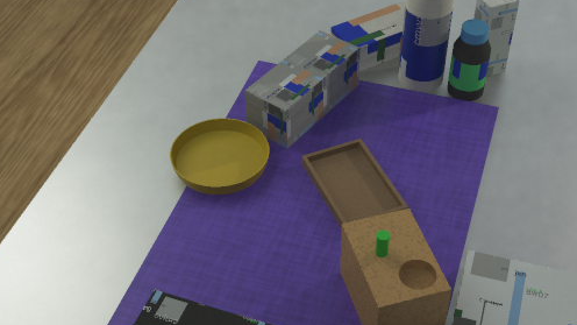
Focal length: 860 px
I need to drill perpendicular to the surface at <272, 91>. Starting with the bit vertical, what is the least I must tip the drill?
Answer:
Approx. 0°.
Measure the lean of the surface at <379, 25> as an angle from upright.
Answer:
Approx. 90°.
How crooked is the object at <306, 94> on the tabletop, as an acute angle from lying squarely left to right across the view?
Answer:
Approx. 52°.
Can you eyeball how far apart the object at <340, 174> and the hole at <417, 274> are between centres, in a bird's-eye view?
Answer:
Approx. 17 centimeters.
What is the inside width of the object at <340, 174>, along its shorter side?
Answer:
Approx. 6 centimeters.
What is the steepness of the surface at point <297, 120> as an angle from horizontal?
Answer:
Approx. 90°.
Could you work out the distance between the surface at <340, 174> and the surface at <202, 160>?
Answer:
Approx. 15 centimeters.
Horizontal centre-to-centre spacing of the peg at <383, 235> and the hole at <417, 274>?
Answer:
Approx. 4 centimeters.
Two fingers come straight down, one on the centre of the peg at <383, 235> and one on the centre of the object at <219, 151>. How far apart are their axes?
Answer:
Approx. 24 centimeters.
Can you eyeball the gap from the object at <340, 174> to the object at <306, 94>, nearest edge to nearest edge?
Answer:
Approx. 3 centimeters.
